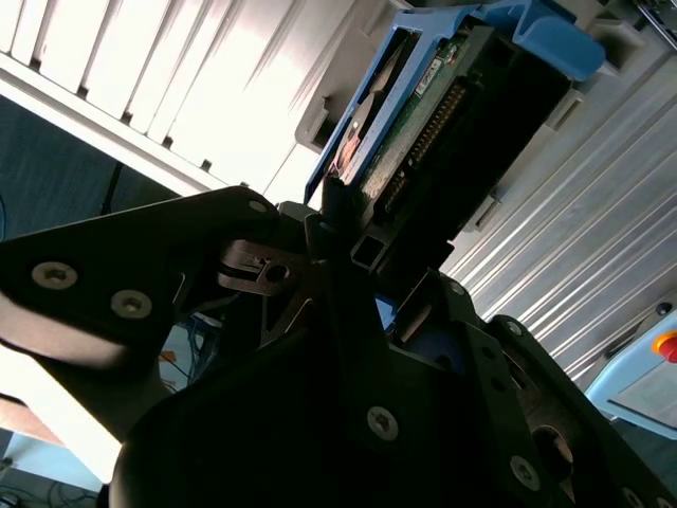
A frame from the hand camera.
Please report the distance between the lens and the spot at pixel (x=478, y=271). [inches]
18.4 inches

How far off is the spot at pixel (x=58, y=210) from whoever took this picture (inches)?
51.3 inches

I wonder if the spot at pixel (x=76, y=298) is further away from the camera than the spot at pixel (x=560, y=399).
no

